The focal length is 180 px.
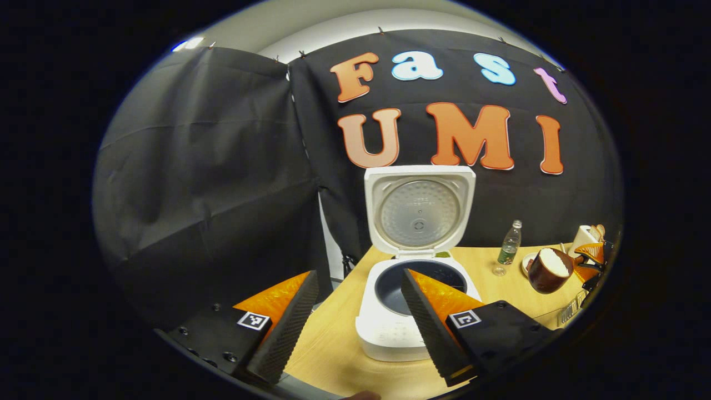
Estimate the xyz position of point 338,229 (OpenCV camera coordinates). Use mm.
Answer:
(-122, 203, 1163)

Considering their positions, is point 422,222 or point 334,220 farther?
point 334,220

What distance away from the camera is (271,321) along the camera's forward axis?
0.065m

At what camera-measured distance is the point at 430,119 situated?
62.5 centimetres

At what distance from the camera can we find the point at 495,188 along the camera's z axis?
0.569 meters

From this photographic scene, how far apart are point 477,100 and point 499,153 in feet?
0.862

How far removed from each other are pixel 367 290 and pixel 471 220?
596mm

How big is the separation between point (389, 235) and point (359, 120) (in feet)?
2.242

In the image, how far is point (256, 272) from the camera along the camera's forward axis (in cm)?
66.6

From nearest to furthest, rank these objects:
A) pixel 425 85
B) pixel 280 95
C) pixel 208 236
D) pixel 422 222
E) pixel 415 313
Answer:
pixel 415 313 < pixel 422 222 < pixel 208 236 < pixel 425 85 < pixel 280 95

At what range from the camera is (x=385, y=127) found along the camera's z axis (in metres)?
0.753

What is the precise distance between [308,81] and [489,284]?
1522 mm

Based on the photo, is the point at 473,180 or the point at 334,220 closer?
the point at 473,180

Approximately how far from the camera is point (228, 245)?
0.539 metres

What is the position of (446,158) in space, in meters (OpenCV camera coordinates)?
(0.375, -0.208, 0.647)

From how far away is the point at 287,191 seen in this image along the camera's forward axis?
0.865m

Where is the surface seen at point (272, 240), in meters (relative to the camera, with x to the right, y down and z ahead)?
(-0.400, 0.205, 0.763)

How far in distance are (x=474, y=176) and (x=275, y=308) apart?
390 mm

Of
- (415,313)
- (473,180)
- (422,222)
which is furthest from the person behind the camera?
(422,222)

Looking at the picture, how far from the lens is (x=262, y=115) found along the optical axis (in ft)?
2.359

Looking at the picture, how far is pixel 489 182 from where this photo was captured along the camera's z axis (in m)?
0.577

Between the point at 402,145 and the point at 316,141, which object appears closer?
the point at 402,145

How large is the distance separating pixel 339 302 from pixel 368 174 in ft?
1.513
